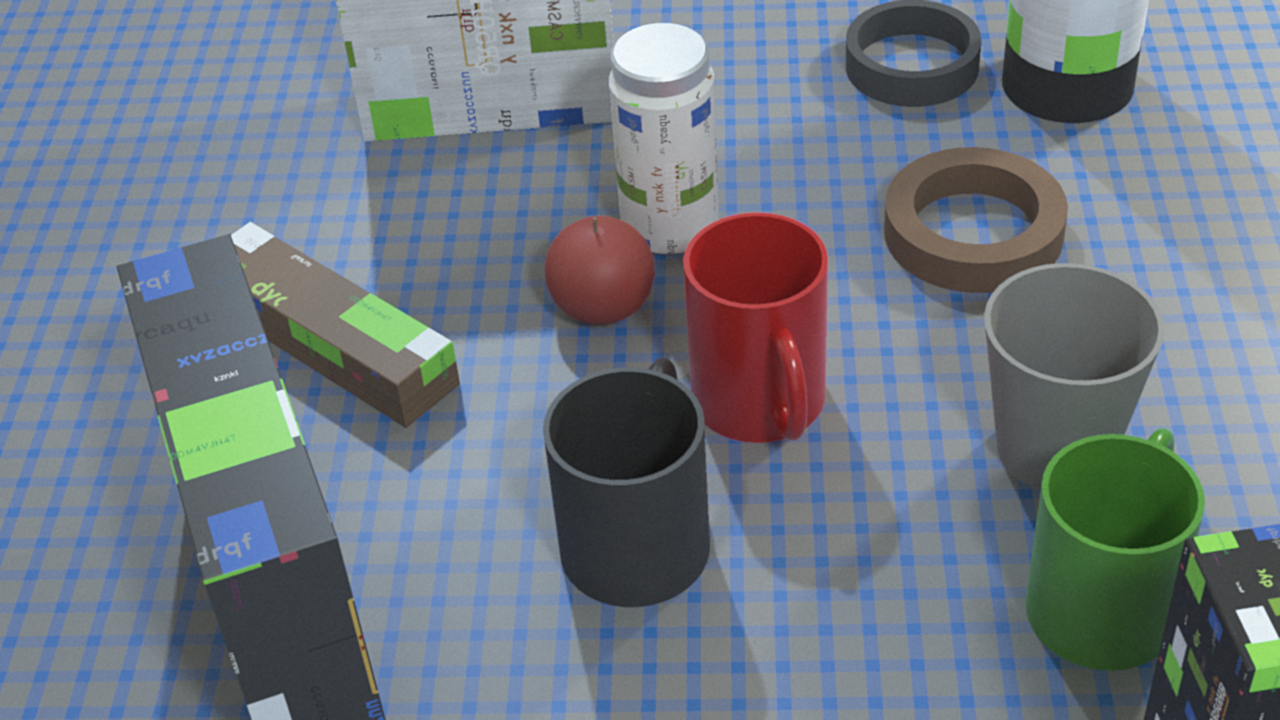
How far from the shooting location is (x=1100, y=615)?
0.90 meters

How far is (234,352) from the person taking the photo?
2.905 feet

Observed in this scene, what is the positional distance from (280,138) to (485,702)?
496 mm

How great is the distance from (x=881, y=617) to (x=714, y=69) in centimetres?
48.3

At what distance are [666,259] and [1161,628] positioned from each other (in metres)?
0.40

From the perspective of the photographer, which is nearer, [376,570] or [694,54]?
[376,570]

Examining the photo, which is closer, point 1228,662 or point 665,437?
point 1228,662

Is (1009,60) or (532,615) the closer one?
(532,615)

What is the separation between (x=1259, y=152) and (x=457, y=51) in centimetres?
52.1

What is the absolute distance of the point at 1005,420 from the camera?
988 millimetres

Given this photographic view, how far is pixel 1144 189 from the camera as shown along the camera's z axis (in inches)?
46.53

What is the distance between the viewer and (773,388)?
1017 mm

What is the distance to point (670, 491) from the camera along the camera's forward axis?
916 mm

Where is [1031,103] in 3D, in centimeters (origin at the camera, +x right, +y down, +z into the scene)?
(25.9, -16.9, 123.6)

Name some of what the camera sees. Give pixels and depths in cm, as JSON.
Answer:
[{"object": "mug", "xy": [632, 518], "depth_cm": 92.0}]

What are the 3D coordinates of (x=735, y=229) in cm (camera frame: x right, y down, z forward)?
(5.3, -7.2, 103.2)

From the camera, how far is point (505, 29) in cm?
120.5

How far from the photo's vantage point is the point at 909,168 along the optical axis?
3.846 ft
